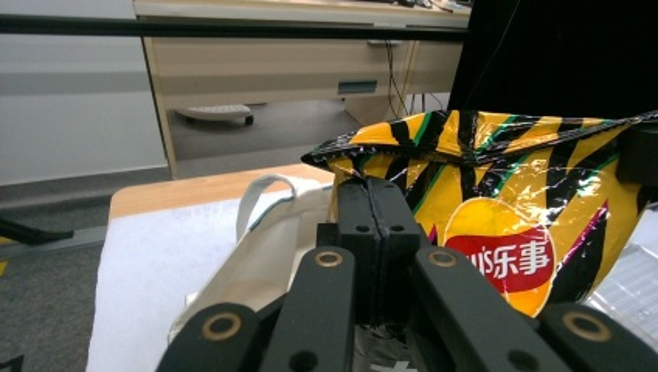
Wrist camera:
<question>Camera-to-surface at (95, 282) range?</question>
<answer>1.054 meters</answer>
<question>What's the distance from my viewpoint to the surface at (624, 109)?</question>
<answer>1.180 meters</answer>
<question>For this image, determine the depth of the surface at (187, 121).</question>
<answer>1.974 meters</answer>
<question>Work out whether the surface at (616, 93) or the surface at (520, 146) is the more distant one.</question>
<answer>the surface at (616, 93)</answer>
<question>Is the distance from the camera to the surface at (124, 25) smaller than the distance from the camera to the surface at (601, 241)? (Y/N)</question>
<answer>N</answer>
<question>The surface at (95, 282) and the surface at (124, 25): distance?</question>
<answer>0.777 meters</answer>
<question>How far apart are the surface at (601, 241) and the surface at (187, 121) in real space, point to point?</question>
<answer>2.102 meters</answer>
